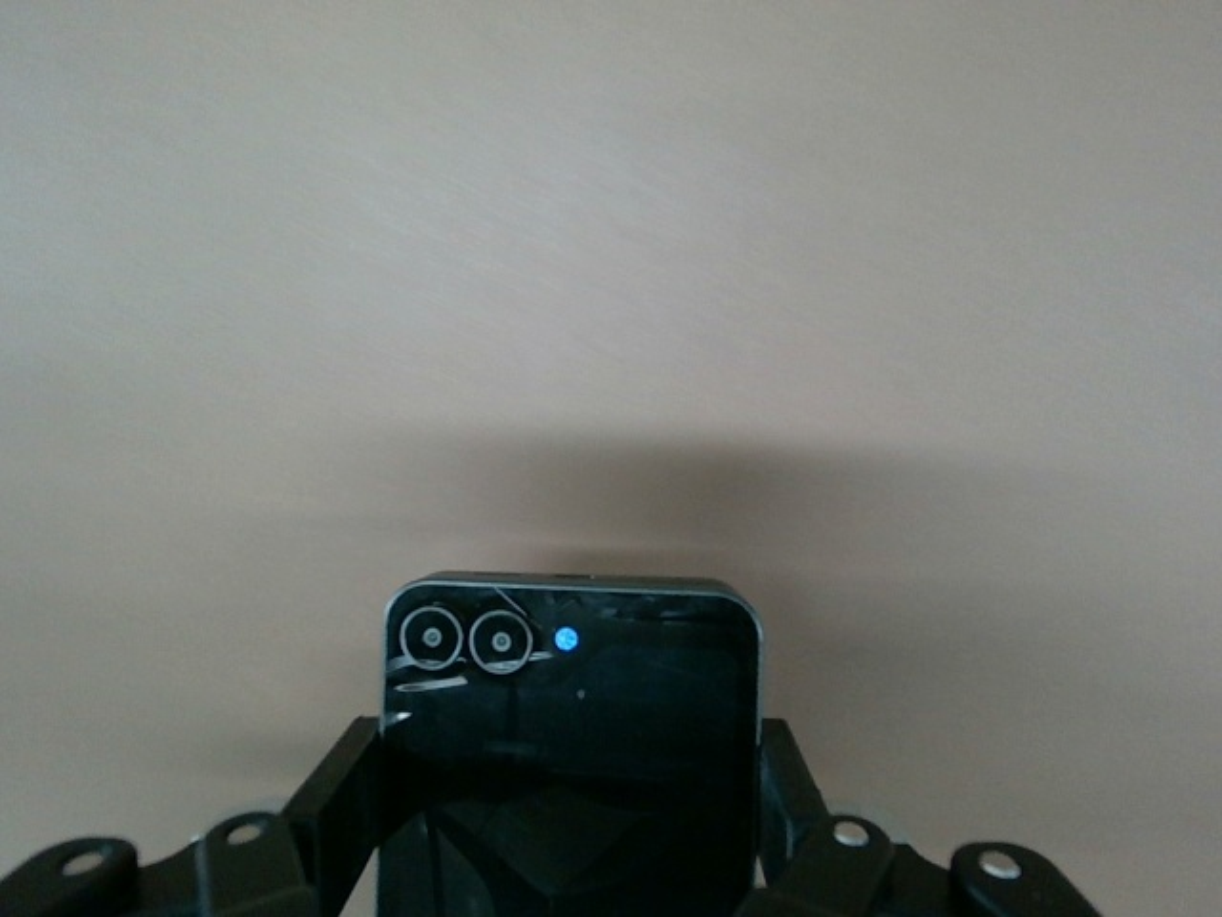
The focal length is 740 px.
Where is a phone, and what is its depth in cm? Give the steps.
Position in the image: (569, 717)
Edge pixels: (385, 743), (757, 751)
Span in pixels = sqrt((757 - 385)^2 + (751 - 743)^2) = 372 px
Physical span: about 7.0 cm
Distance from the camera = focal length * physical span / span in pixels = 740 * 7.0 / 372 = 13.9 cm
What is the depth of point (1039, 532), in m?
0.230
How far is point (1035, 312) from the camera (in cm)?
21.9
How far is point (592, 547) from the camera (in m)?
0.232
